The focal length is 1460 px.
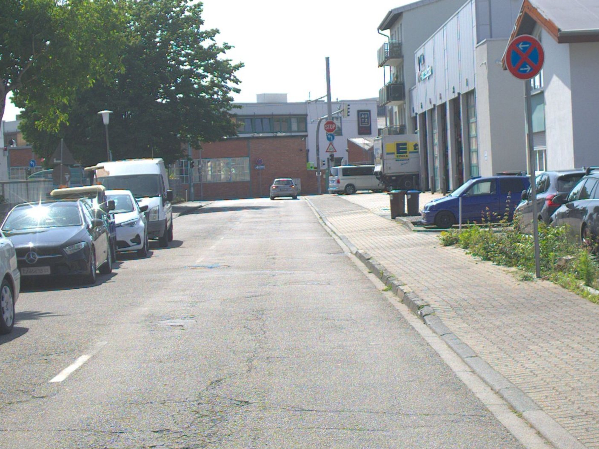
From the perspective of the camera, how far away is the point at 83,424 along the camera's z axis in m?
9.51

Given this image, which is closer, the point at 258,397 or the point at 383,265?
the point at 258,397

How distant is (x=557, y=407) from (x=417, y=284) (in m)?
9.63

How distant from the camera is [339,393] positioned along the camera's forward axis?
10.6 m

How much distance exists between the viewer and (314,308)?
17467mm

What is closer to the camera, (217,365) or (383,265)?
(217,365)

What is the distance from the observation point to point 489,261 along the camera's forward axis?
2325cm

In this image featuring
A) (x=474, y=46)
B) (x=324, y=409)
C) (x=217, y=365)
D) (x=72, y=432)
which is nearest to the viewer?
(x=72, y=432)

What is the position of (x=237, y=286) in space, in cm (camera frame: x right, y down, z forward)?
(-92, 91, 2149)

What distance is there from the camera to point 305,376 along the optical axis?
11.6m

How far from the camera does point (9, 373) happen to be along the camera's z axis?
12.3 m

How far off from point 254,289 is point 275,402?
408 inches

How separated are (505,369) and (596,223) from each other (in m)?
11.6

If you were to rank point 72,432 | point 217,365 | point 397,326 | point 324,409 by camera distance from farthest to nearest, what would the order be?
point 397,326 → point 217,365 → point 324,409 → point 72,432

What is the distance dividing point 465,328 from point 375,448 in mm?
6413

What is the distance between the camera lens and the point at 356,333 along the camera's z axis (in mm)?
14855

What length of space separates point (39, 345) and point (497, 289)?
20.1 ft

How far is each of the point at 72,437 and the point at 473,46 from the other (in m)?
60.3

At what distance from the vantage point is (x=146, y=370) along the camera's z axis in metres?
11.9

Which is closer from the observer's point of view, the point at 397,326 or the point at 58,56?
the point at 397,326

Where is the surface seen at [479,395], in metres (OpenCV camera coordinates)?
(1.30, 1.23, 10.56)

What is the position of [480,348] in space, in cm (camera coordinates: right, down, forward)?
(163, 111, 1308)

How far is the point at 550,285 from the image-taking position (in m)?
18.2
